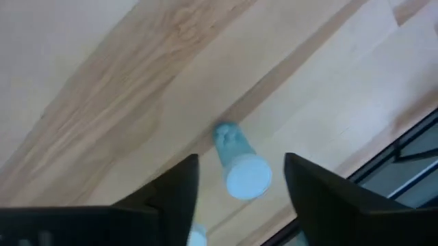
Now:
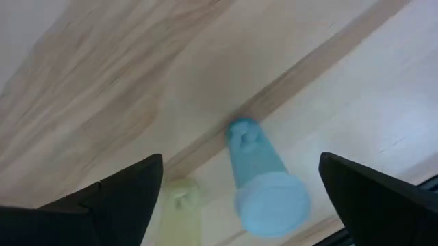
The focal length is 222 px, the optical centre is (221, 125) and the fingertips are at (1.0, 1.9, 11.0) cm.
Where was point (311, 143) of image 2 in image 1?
[279, 137]
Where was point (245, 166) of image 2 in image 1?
[228, 157]
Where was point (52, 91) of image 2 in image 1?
[80, 111]
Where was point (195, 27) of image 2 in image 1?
[185, 59]
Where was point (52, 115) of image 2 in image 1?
[79, 129]
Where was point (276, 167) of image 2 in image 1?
[248, 152]
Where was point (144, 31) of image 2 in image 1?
[149, 64]
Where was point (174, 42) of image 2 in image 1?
[170, 70]
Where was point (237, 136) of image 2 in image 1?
[221, 136]
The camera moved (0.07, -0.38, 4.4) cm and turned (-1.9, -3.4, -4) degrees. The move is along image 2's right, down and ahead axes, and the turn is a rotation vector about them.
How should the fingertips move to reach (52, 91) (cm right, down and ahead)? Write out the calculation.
In image 1: (80, 111)
Lens distortion: small
Corrected for the turn = (80, 111) rotated by (1.9, 3.4, 4) degrees = (99, 95)
Parallax in x = 99 - 52 = 47 px
Pixels from centre = 99 - 221 = -122 px
Depth = (focal length × move right - pixels from centre × move ahead) / parallax = (222 × 0.07 - (-122) × 4.4) / 47 = (15.54 - (-536.8)) / 47 = 552.34 / 47 = 11.8 cm
Right of the camera = (x - centre x) × depth / focal length = (52 - 221) × 11.8 / 222 = -9.0 cm
Down from the camera = (y - centre y) × depth / focal length = (91 - 125) × 11.8 / 222 = -1.8 cm
From the fingertips = (right, down, depth) - fingertips = (-9.0, -1.8, 11.8) - (1.0, 1.9, 11.0) = (-10.0, -3.7, 0.8) cm
Between the fingers? no
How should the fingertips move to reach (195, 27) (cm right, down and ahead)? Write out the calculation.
In image 1: (185, 59)
Lens distortion: small
Corrected for the turn = (185, 59) rotated by (1.9, 3.4, 4) degrees = (203, 50)
Parallax in y = 50 - 27 = 23 px
Pixels from centre = 50 - 125 = -75 px
Depth = (focal length × move down - pixels from centre × move ahead) / parallax = (222 × (-0.38) - (-75) × 4.4) / 23 = (-84.36 - (-330)) / 23 = 245.64 / 23 = 10.7 cm
Right of the camera = (x - centre x) × depth / focal length = (195 - 221) × 10.7 / 222 = -1.3 cm
Down from the camera = (y - centre y) × depth / focal length = (27 - 125) × 10.7 / 222 = -4.7 cm
From the fingertips = (right, down, depth) - fingertips = (-1.3, -4.7, 10.7) - (1.0, 1.9, 11.0) = (-2.3, -6.6, -0.3) cm
Between the fingers? no
